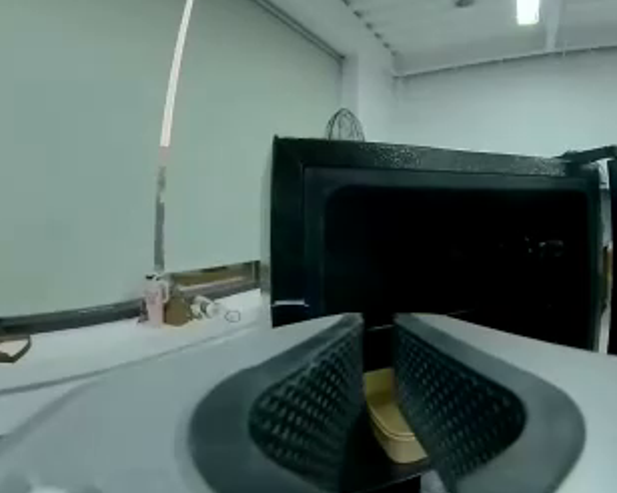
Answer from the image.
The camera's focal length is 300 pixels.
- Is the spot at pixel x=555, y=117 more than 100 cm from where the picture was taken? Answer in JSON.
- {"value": true}
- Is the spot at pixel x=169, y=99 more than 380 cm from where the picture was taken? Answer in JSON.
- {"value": false}
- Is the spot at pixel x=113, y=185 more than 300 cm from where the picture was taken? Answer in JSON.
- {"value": false}
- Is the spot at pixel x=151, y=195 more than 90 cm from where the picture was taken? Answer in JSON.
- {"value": true}
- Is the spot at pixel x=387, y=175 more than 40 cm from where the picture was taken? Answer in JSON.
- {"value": false}
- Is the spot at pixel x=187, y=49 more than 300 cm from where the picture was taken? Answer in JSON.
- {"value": false}
